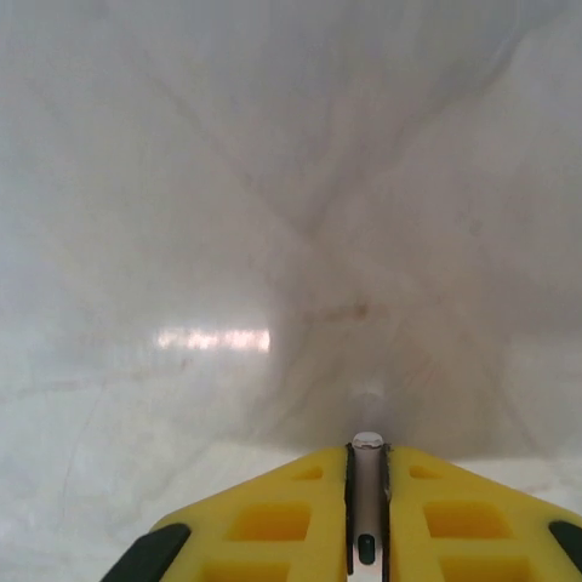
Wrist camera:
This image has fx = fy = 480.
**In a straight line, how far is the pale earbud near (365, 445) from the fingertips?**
0.2 inches

